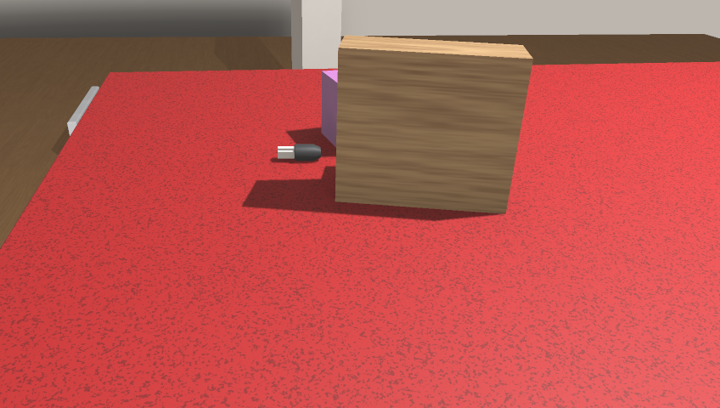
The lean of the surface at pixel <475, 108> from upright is 0°.
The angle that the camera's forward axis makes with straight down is 62°.
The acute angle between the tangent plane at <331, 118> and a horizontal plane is 90°.
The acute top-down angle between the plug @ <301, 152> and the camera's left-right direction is 6°.
